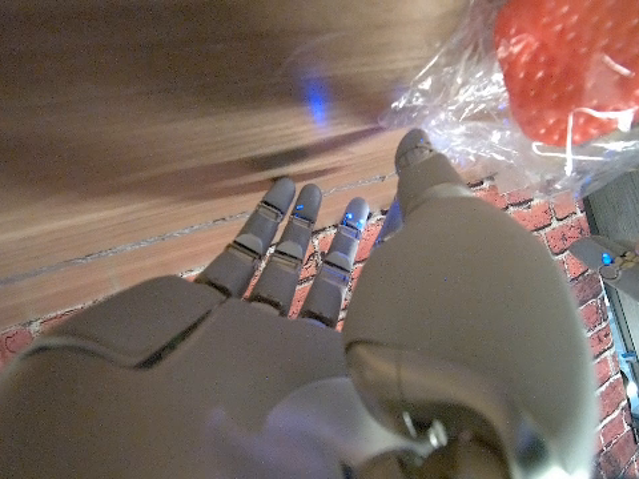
Guess how far the spot at pixel column 313, row 99 is from the lens.
(a) 101 millimeters
(b) 21 millimeters
(c) 46 millimeters
Answer:
(a) 101 millimeters
From this vantage point, how far off is the spot at pixel column 442, row 85?
(a) 271 millimeters
(b) 105 millimeters
(c) 168 millimeters
Answer:
(b) 105 millimeters
distance camera the spot at pixel column 0, row 112
(a) 17 millimeters
(b) 136 millimeters
(c) 67 millimeters
(d) 33 millimeters
Answer:
(c) 67 millimeters
Range to the spot at pixel column 177, row 105?
(a) 156 millimeters
(b) 83 millimeters
(c) 44 millimeters
Answer:
(b) 83 millimeters
How distant is the spot at pixel column 313, row 99 from the spot at pixel column 426, row 84?
(a) 26 millimeters
(b) 112 millimeters
(c) 69 millimeters
(d) 42 millimeters
Answer:
(d) 42 millimeters
